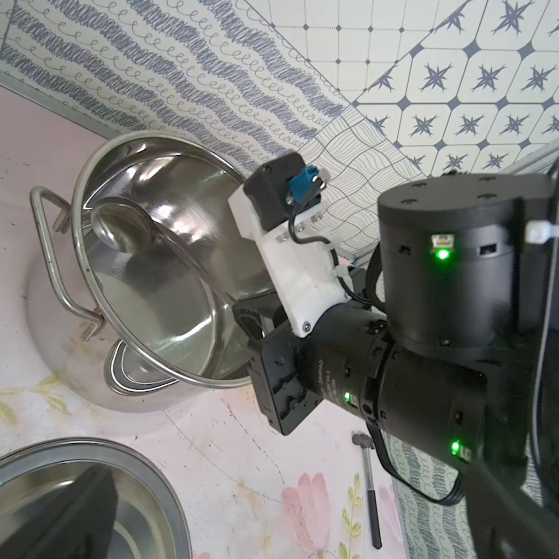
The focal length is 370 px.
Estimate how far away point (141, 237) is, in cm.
43.0
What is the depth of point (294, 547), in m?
0.515
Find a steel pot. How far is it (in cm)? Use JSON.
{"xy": [170, 318], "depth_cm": 50.9}
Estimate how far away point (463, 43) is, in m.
0.535
